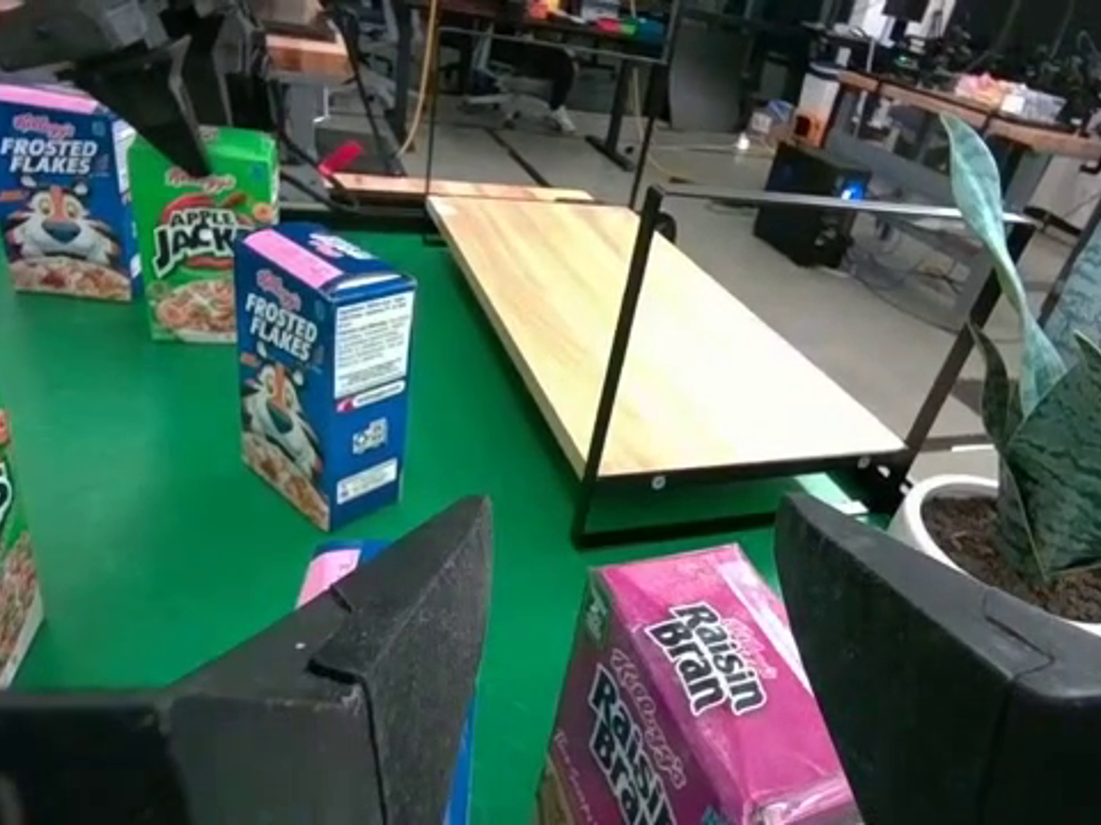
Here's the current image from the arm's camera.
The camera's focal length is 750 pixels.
In this image, would the pink carton near [689, 743] be right or left of the green carton near [200, 214]? Format: JSON
Answer: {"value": "right"}
Relative to the photo, should the green carton near [200, 214] be pushed down or up so it arrives at the pink carton near [689, 743]? Format: JSON
Answer: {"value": "down"}
Looking at this image, is the square-edged box near [326, 299] placed to the right or the left of the pink carton near [689, 743]? Format: JSON
Answer: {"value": "left"}
